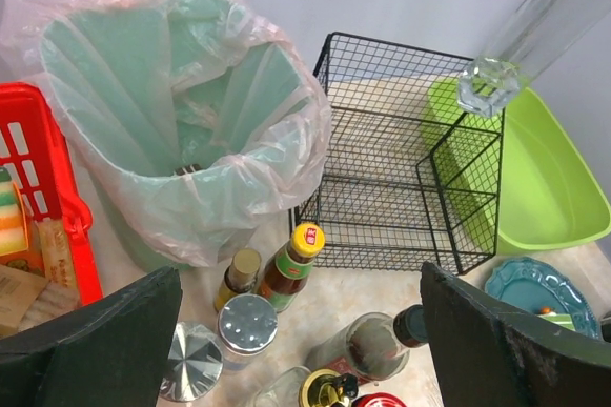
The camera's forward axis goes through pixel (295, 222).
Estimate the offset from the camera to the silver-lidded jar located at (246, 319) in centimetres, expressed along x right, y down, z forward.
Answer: (-4.7, 9.2, 39.4)
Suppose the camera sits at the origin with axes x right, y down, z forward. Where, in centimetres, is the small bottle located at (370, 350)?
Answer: (6.9, 11.8, 37.9)
